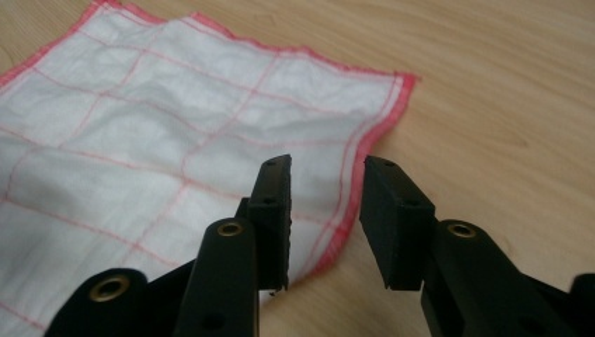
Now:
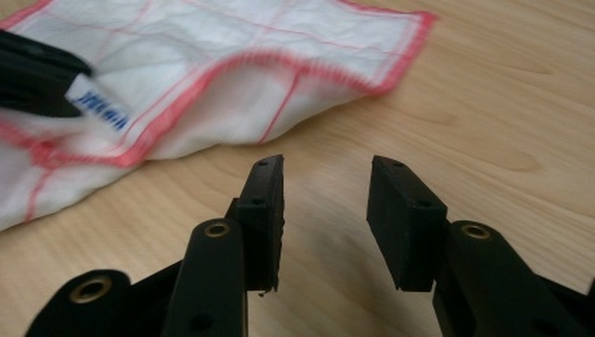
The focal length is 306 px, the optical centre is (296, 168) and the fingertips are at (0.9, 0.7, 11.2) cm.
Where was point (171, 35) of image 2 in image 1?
[157, 104]
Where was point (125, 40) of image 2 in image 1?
[112, 105]
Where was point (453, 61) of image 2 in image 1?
[434, 129]
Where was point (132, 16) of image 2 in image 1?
[120, 76]
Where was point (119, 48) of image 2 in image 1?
[105, 117]
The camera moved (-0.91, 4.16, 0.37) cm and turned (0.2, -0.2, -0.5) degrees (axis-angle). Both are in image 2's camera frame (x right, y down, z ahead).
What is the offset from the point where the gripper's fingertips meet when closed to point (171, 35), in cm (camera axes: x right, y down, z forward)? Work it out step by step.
In image 1: (157, 104)
Lens distortion: small
Corrected for the turn = (157, 104) rotated by (-0.2, 0.2, 0.5) degrees = (159, 104)
Shift in y = 104 - 35 = 69 px
Pixels from centre = 104 - 168 = -64 px
Depth = (focal length × move down - pixels from centre × move ahead) / shift = (306 × 4.16 - (-64) × 0.37) / 69 = (1272.96 - (-23.68)) / 69 = 1296.64 / 69 = 18.8 cm
Right of the camera = (x - centre x) × depth / focal length = (171 - 296) × 18.8 / 306 = -7.7 cm
Down from the camera = (y - centre y) × depth / focal length = (35 - 168) × 18.8 / 306 = -8.2 cm
Offset = (right, down, depth) - fingertips = (-7.7, -8.2, 18.8) - (0.9, 0.7, 11.2) = (-8.6, -8.9, 7.6) cm
If I closed now, would that point be between the fingertips? no
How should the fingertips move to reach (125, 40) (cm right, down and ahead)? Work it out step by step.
In image 1: (112, 105)
Lens distortion: small
Corrected for the turn = (112, 105) rotated by (-0.2, 0.2, 0.5) degrees = (114, 105)
Shift in y = 105 - 40 = 65 px
Pixels from centre = 105 - 168 = -63 px
Depth = (focal length × move down - pixels from centre × move ahead) / shift = (306 × 4.16 - (-63) × 0.37) / 65 = (1272.96 - (-23.31)) / 65 = 1296.27 / 65 = 19.9 cm
Right of the camera ≈ -11.3 cm
Down from the camera ≈ -8.4 cm
Offset = (right, down, depth) - fingertips = (-11.3, -8.4, 19.9) - (0.9, 0.7, 11.2) = (-12.2, -9.1, 8.7) cm
If I closed now, would that point be between the fingertips? no
